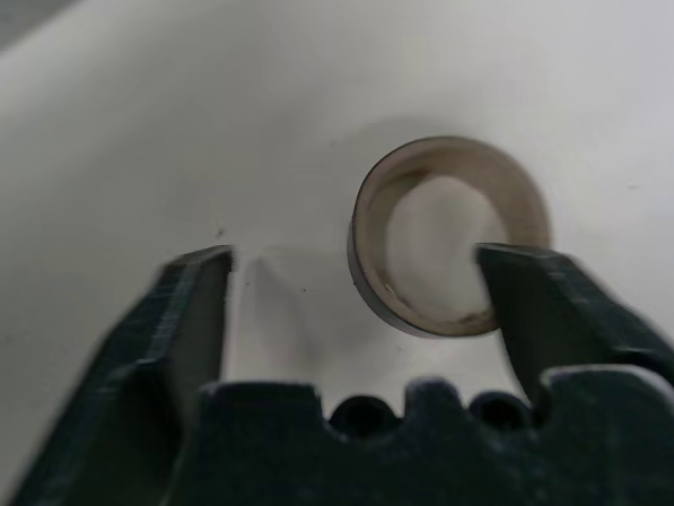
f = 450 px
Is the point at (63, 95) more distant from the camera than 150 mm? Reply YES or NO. NO.
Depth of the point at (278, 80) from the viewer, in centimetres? ~12.3 cm.
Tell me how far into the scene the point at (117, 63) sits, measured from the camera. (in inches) ~4.7 in.
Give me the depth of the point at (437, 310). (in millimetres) ~115 mm.
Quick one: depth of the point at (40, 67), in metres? ~0.118 m.
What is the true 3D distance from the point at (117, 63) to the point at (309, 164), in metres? ~0.060 m.
